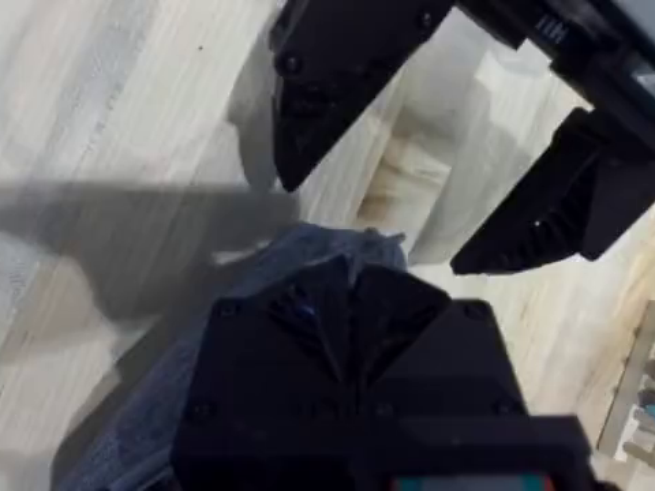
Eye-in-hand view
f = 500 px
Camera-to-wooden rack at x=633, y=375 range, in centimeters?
37.6 cm
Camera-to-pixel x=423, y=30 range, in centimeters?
16.1 cm
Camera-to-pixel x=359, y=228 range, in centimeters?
29.2 cm
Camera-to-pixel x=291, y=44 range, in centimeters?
15.9 cm
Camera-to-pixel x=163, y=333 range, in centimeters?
26.1 cm
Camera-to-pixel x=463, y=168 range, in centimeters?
31.3 cm
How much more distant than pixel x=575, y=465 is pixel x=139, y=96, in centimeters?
14.6 cm
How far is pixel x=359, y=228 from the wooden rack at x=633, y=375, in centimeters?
25.8 cm
